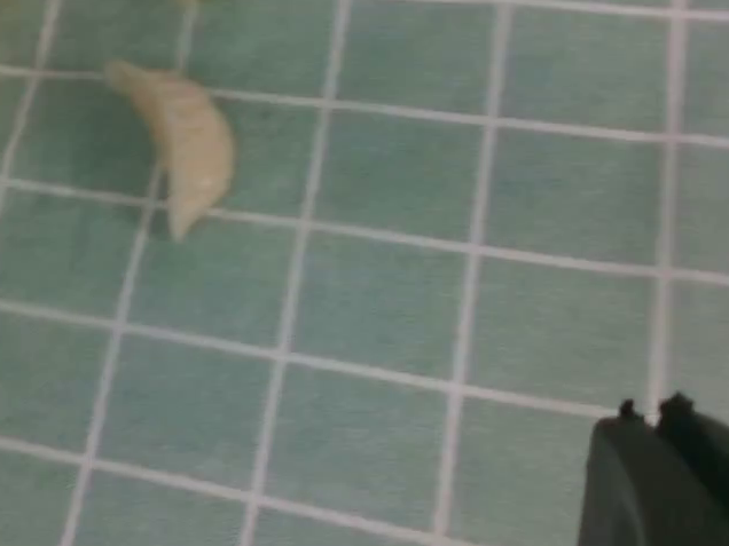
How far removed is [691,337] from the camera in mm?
279

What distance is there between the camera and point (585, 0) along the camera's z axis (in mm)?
316

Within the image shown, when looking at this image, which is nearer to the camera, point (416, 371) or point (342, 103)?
point (416, 371)

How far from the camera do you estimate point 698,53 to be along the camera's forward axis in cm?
30.6

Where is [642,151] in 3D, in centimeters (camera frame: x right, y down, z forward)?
(7.6, -3.4, 29.7)

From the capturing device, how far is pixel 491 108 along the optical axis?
308 millimetres

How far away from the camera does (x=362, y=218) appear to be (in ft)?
0.987

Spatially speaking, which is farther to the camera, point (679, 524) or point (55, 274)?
point (55, 274)

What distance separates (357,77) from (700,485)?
0.233m

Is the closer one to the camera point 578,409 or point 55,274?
point 578,409

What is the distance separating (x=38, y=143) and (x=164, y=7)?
0.061 meters

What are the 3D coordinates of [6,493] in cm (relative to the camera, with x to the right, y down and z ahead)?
(-10.1, 6.3, 28.6)

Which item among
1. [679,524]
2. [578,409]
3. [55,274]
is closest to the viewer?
[679,524]

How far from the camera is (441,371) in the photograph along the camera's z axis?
0.283 m

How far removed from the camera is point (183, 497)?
28.0 cm

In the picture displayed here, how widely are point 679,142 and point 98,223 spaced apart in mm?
168

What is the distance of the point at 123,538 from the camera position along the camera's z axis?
27.9cm

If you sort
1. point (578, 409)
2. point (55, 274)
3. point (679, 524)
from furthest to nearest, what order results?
1. point (55, 274)
2. point (578, 409)
3. point (679, 524)

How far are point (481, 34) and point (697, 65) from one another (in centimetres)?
6.0

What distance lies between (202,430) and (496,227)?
0.326 feet

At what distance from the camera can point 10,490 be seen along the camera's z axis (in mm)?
286

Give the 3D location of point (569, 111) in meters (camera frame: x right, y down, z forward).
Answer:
(0.058, -0.046, 0.304)

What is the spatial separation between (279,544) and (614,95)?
156 mm
